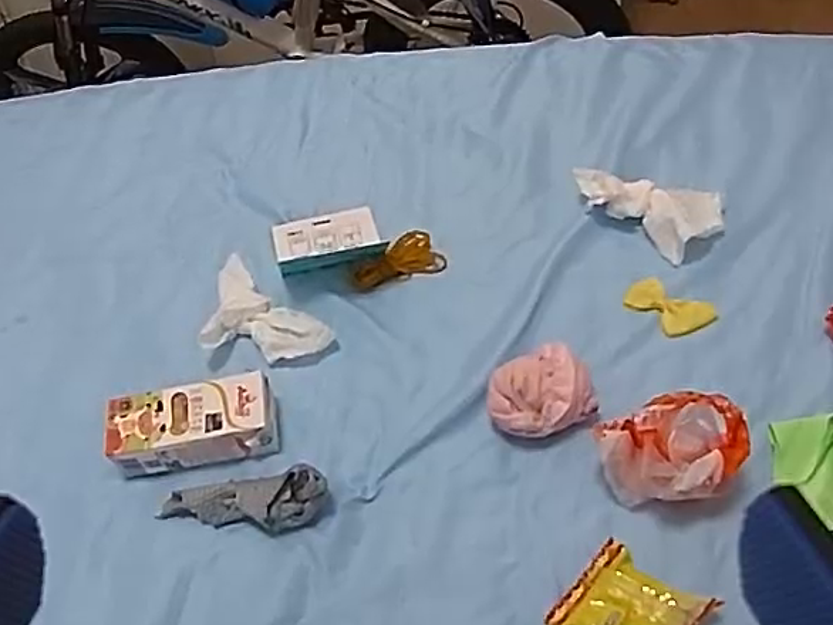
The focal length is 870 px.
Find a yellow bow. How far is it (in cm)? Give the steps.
Location: (673, 307)
Endpoints: (626, 292), (707, 327)
Span in pixels = √((707 − 626)² + (327 − 292)²) = 88 px
Physical span ≈ 6.7 cm
Depth = focal length × physical span / span in pixels = 870 × 6.7 / 88 = 66.2 cm
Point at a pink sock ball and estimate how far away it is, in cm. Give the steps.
Location: (538, 392)
Endpoints: (489, 417), (589, 373)
Span in pixels = √((589 − 489)² + (417 − 373)²) = 109 px
Physical span ≈ 7.2 cm
Depth = focal length × physical span / span in pixels = 870 × 7.2 / 109 = 57.5 cm
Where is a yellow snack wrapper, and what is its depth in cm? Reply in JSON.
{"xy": [630, 602], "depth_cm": 45.6}
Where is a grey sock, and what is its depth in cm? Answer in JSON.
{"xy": [253, 499], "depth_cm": 54.2}
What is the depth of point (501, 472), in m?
0.559
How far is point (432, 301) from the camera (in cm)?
67.5
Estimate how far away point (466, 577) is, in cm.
51.0
